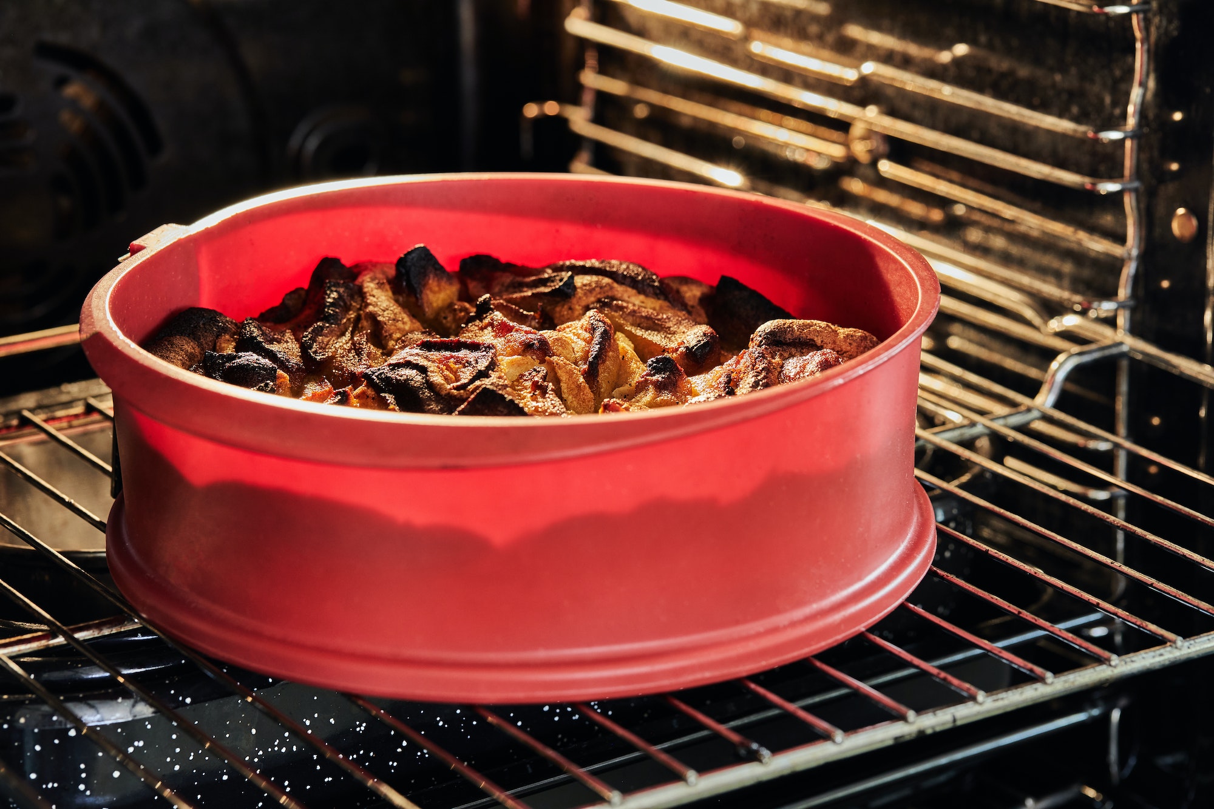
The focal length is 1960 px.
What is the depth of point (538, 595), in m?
0.577
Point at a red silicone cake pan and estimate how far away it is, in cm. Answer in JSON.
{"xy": [518, 491], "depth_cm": 56.4}
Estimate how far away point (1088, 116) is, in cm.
79.5
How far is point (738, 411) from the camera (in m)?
0.568
